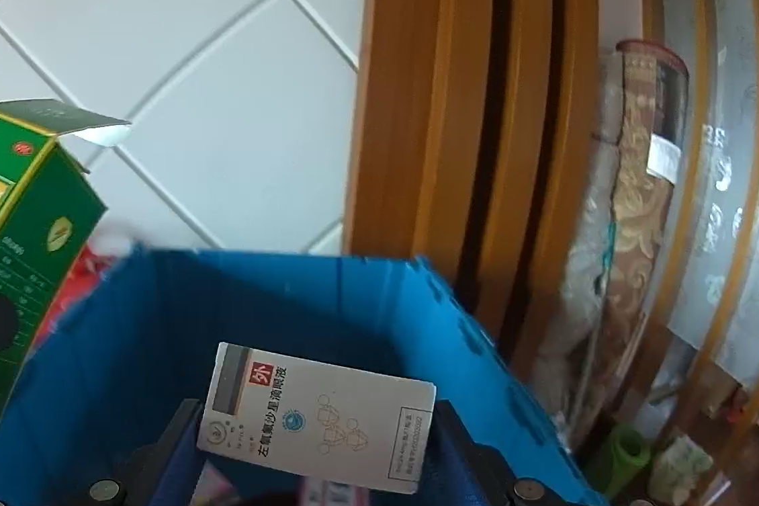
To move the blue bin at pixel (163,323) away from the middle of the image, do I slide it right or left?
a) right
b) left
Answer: b
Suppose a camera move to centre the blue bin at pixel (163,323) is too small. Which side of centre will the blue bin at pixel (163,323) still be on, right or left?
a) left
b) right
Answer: a
